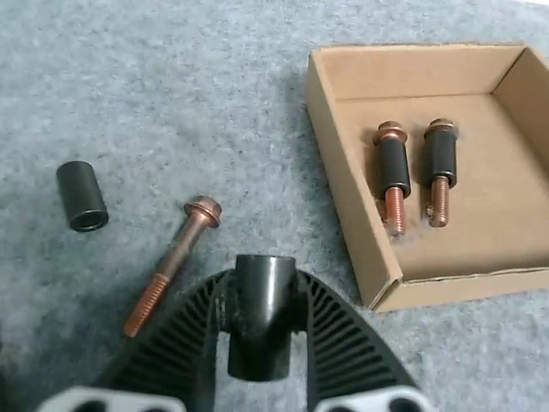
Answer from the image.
What distance is the sleeve at (81, 196) from the camera at?
A) 55.4 centimeters B) 32.2 centimeters C) 18.8 centimeters
=> C
As seen in the photo, which lies farther from the camera: the spot at (348, 127) or the bolt at (171, 266)?
A) the bolt at (171, 266) B) the spot at (348, 127)
=> B
What is the depth value of the cardboard box at (343, 171)?
A) 59.2 centimeters B) 40.8 centimeters C) 28.2 centimeters D) 19.4 centimeters
=> D
Of the spot at (196, 213) and the spot at (224, 382), which sits deeper in the scene?
A) the spot at (196, 213) B) the spot at (224, 382)
=> A
